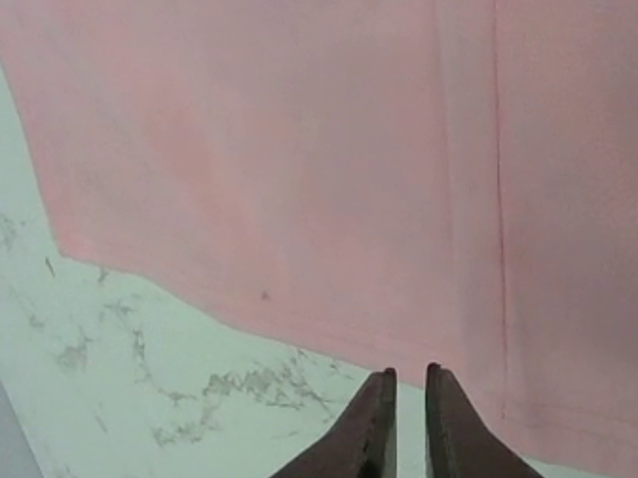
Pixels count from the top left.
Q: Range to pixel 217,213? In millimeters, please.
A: Pixel 217,213 is at a depth of 291 millimeters.
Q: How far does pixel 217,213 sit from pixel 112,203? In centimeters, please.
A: Pixel 112,203 and pixel 217,213 sit about 7.8 centimeters from each other.
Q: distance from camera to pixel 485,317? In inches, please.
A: The depth of pixel 485,317 is 8.3 inches.
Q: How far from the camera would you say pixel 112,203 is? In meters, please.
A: In camera coordinates, pixel 112,203 has a depth of 0.347 meters.
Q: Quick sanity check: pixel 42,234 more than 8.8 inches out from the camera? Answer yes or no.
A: Yes.
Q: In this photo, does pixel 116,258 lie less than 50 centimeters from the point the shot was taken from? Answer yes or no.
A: Yes.
